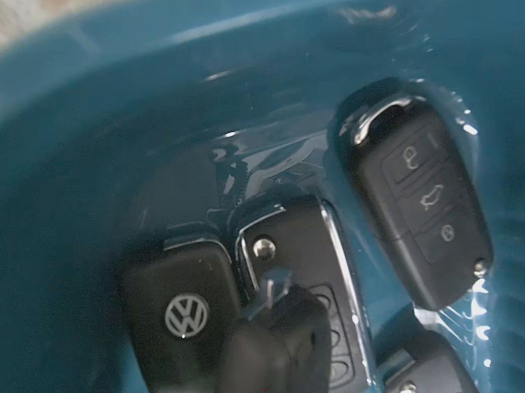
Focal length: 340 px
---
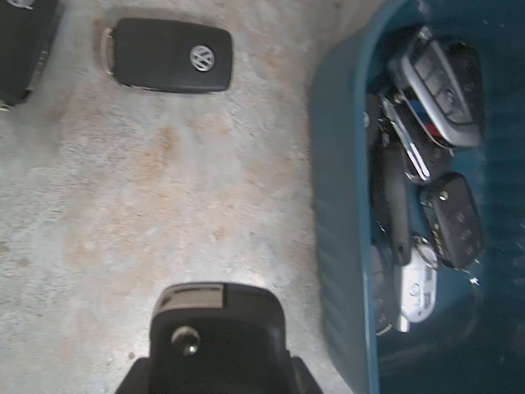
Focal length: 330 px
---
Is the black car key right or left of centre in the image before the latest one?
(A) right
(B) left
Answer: A
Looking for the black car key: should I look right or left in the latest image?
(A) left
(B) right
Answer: A
